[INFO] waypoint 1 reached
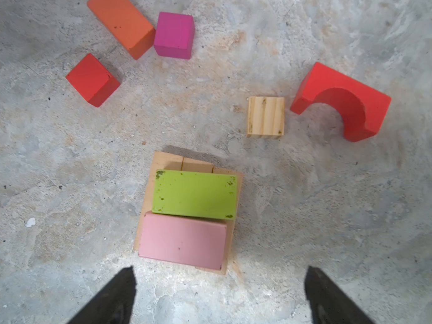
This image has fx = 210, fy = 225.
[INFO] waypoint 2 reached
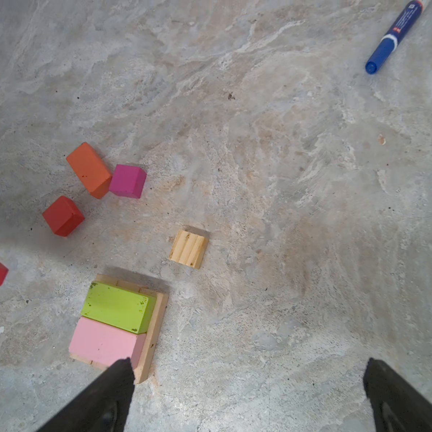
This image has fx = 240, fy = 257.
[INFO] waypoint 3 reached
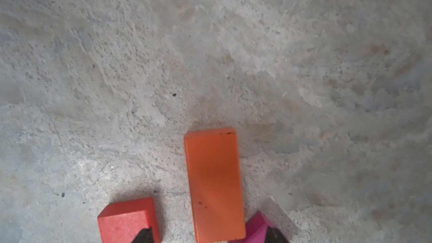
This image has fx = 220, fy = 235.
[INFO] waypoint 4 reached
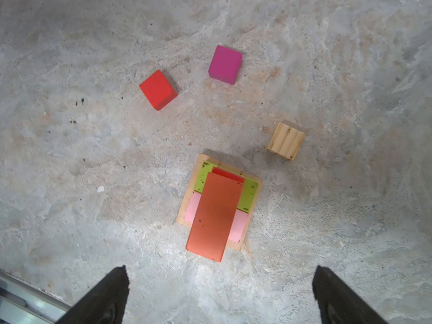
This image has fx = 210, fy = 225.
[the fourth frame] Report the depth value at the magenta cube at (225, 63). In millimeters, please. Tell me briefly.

231 mm or so.

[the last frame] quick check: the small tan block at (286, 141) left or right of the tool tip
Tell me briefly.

Right, judging by the image.

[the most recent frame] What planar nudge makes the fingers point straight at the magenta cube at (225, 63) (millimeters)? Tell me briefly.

Approximately 9 mm to the right and 72 mm up.

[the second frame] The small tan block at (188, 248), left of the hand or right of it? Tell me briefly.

The small tan block at (188, 248)? left.

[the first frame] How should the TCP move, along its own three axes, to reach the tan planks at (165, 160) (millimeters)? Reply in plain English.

Approximately 42 mm to the left, 11 mm up and 90 mm forward.

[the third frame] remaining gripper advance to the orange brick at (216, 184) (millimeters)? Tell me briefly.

About 33 mm, forward only.

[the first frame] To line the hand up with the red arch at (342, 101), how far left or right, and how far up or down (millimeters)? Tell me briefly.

101 mm to the right and 51 mm up.

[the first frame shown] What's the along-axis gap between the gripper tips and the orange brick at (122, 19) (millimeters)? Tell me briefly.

Something like 154 mm.

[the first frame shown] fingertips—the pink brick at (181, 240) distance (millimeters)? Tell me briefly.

I estimate 60 mm.

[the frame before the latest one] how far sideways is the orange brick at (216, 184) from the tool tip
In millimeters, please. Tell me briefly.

6 mm to the right.

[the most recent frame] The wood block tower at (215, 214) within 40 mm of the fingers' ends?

no

